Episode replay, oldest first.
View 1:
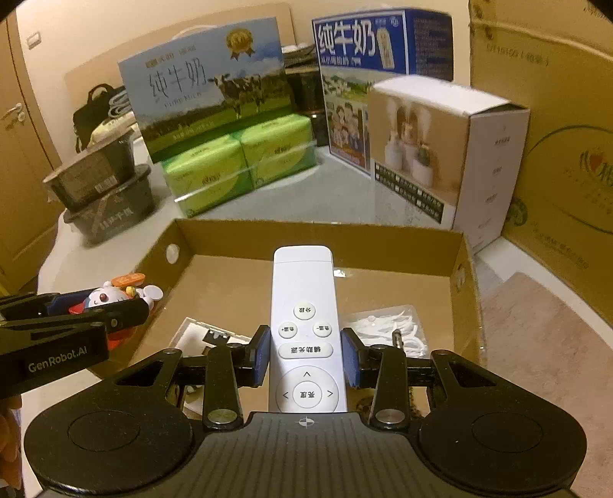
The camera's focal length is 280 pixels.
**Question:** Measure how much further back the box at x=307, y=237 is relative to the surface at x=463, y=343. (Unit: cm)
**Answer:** approx. 9 centimetres

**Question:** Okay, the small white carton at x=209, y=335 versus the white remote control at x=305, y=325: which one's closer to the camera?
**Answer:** the white remote control

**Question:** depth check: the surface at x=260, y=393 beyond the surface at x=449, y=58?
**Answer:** no

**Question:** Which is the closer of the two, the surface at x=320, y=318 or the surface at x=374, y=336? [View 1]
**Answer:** the surface at x=320, y=318

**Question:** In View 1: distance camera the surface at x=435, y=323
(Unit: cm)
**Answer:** approx. 25 centimetres

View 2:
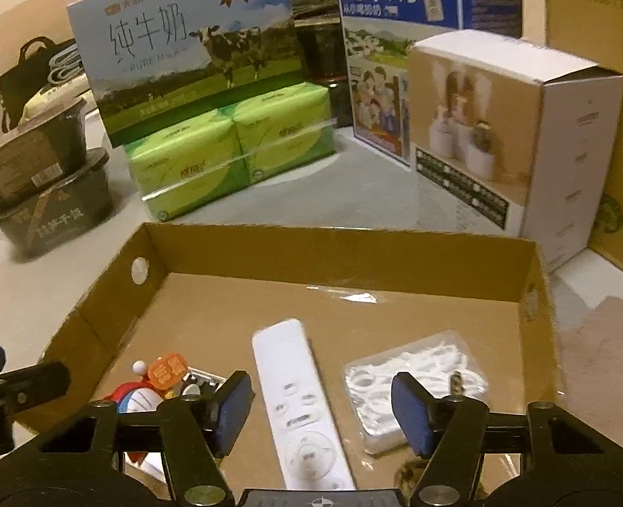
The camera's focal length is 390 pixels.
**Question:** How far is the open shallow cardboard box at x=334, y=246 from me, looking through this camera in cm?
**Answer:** approx. 30 centimetres

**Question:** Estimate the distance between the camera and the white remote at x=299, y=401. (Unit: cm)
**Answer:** approx. 23 centimetres

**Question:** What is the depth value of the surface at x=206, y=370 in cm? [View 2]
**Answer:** approx. 28 centimetres

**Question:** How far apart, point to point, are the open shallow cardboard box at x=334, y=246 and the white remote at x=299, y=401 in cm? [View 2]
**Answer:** approx. 12 centimetres

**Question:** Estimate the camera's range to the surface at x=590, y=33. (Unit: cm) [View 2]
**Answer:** approx. 23 centimetres

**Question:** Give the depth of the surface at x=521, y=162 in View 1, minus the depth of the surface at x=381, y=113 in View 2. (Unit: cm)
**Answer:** -23 centimetres

